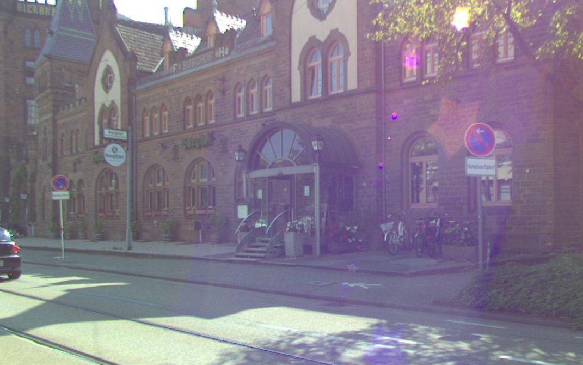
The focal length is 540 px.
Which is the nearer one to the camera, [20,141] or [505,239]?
[505,239]

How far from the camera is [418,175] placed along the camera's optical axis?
776 inches

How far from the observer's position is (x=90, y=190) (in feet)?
111

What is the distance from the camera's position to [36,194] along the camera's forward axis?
4294 cm

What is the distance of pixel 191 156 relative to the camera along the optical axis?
26806mm

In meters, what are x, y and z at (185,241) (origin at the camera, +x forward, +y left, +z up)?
(26.95, 5.03, -2.79)

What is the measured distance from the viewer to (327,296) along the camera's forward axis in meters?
11.0

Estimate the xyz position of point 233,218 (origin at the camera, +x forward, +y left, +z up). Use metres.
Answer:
(24.32, 2.50, -1.56)

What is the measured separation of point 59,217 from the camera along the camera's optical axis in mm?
38077

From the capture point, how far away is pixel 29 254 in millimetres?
14592

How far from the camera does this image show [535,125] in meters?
14.3

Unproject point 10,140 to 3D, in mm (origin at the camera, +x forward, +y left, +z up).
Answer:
(52455, 24804, 3557)

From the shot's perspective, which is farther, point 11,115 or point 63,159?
point 11,115

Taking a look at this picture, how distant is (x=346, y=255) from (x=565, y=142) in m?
7.20

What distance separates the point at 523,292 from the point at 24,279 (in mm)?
12266

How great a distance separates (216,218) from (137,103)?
32.1 feet

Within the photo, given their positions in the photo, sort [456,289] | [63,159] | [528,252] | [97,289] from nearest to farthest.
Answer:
[456,289] → [97,289] → [528,252] → [63,159]

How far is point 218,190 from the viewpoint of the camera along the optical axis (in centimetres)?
2517

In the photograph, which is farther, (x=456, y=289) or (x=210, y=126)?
(x=210, y=126)

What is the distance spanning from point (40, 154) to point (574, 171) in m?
36.6

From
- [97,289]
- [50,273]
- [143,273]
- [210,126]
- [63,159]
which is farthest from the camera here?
[63,159]

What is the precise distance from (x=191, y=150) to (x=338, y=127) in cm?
978

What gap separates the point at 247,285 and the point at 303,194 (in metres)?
8.16
